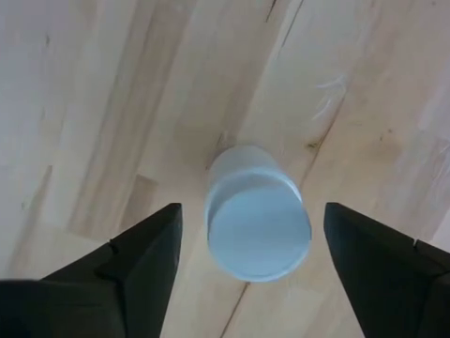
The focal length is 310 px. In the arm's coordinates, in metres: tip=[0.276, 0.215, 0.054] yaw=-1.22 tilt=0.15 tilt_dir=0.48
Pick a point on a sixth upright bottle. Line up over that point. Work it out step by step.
Sixth upright bottle: at (257, 225)
Spot straight below the gripper: (261, 219)
Gap right in the image ≈ -0.002 m
Gap up in the image ≈ 0.000 m
Image right, in the arm's axes = (cos(yaw), sin(yaw)) = (cos(-1.22), sin(-1.22)) = (0.344, -0.939)
Image up, in the arm's axes = (-sin(yaw), cos(yaw)) = (0.939, 0.344)
Move = gap right × image right + gap up × image up = -0.002 × (0.344, -0.939) + 0.000 × (0.939, 0.344) = (-0.001, 0.002) m
Goal = tip + move = (0.276, 0.215) + (-0.001, 0.002) = (0.275, 0.217) m
Distance to move = √((-0.001)² + 0.002²) = 0.002 m
Lined up already (within 0.02 m)? 0.002 < 0.02, so yes
